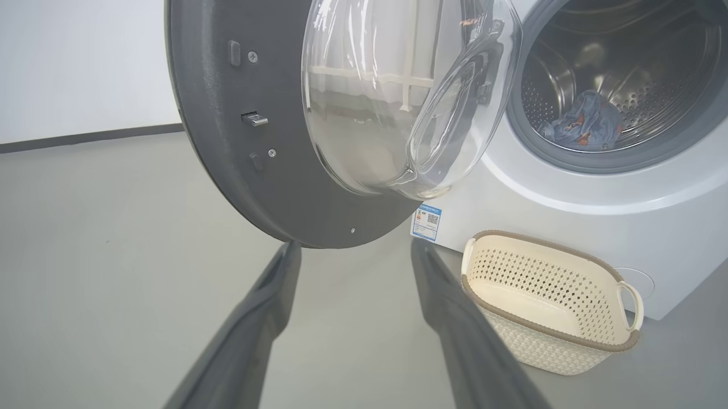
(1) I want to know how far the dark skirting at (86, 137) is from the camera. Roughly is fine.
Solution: 1.34 meters
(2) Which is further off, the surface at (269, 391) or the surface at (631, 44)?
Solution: The surface at (631, 44)
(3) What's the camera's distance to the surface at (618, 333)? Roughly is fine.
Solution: 0.44 meters
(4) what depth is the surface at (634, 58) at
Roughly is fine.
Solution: 0.57 meters
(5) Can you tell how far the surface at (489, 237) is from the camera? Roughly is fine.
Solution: 0.59 meters
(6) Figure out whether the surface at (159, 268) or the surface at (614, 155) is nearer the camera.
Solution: The surface at (614, 155)
